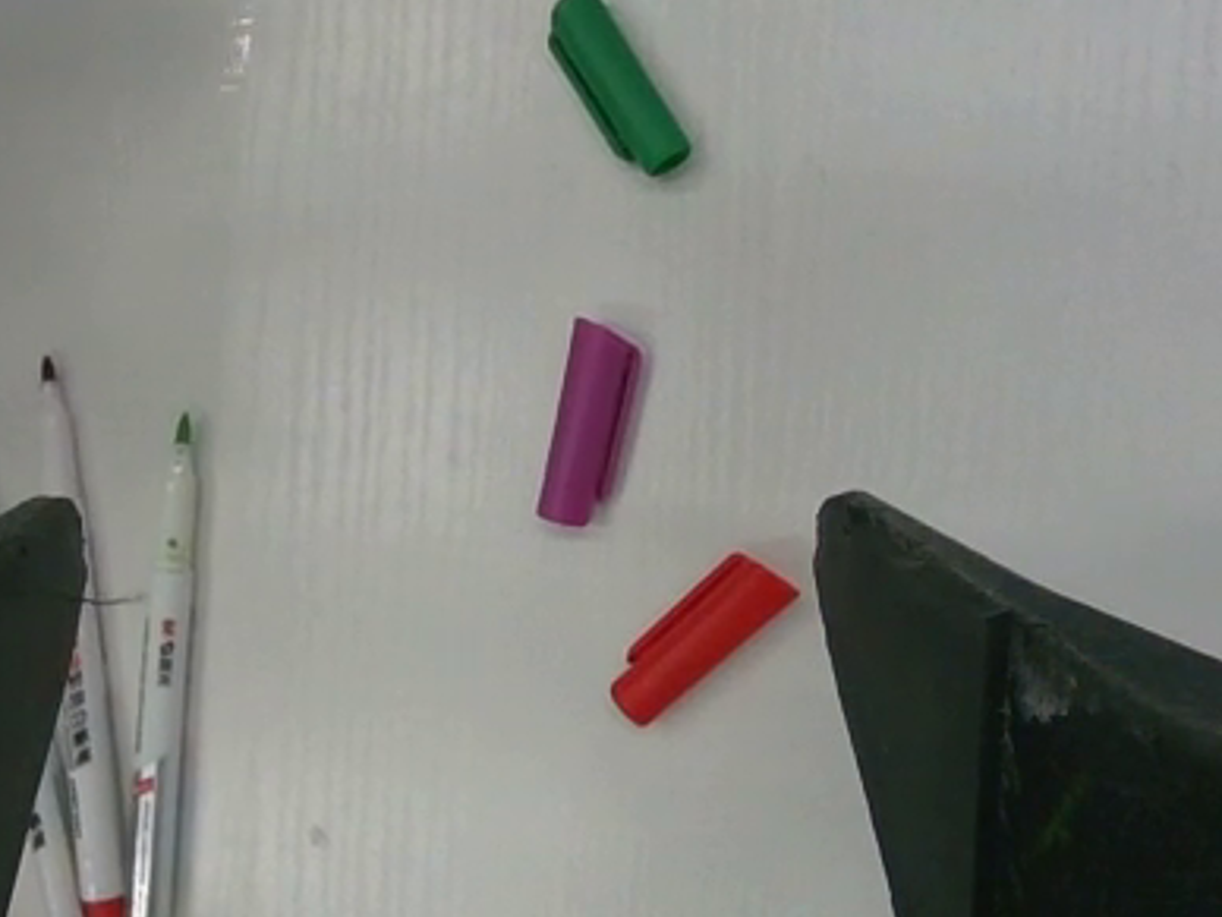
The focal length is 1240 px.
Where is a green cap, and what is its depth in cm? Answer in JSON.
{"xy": [584, 36], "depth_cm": 25.2}
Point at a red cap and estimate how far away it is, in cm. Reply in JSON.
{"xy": [738, 597], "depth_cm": 23.7}
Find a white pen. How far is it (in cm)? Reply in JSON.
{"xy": [171, 594], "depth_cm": 28.0}
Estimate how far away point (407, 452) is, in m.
0.271
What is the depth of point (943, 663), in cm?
11.1
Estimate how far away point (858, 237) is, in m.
0.241
